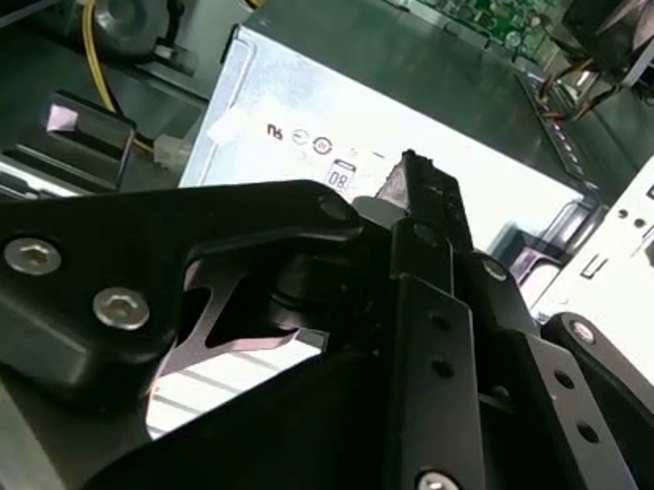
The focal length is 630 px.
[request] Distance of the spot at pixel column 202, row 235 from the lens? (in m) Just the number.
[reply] 0.095
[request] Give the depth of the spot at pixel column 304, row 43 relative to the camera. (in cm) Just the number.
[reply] 21.3
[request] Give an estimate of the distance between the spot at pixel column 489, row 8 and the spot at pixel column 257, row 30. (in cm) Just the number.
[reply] 16.9
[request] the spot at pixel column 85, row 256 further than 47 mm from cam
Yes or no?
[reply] yes
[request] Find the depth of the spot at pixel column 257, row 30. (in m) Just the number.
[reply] 0.202
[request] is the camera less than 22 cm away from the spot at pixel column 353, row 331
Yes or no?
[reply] yes
